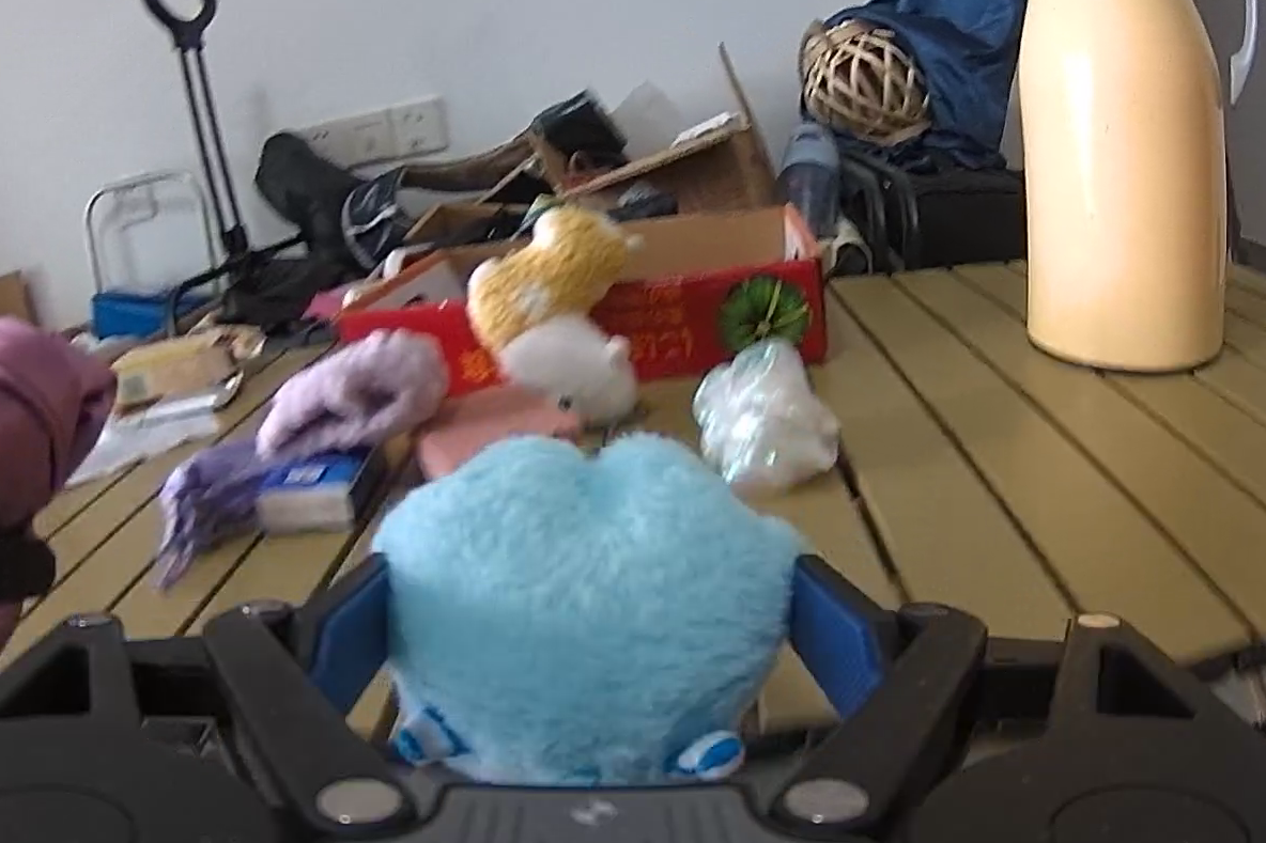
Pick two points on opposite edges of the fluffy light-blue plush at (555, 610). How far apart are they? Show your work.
Real size ≈ 6.4 cm
Opposite edges: (390, 614), (789, 606)
Size in the image = √((789 - 390)² + (614 - 606)²) = 399 px
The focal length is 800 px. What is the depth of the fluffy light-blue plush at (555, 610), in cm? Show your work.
Distance = focal length · real size / size in the image = 800 · 6.4 / 399 = 12.8 cm
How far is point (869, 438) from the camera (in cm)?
39.2
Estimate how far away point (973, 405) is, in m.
0.406
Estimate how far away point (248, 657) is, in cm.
7.9
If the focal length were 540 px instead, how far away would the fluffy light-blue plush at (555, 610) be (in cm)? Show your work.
Distance = focal length · real size / size in the image = 540 · 6.4 / 399 = 8.7 cm
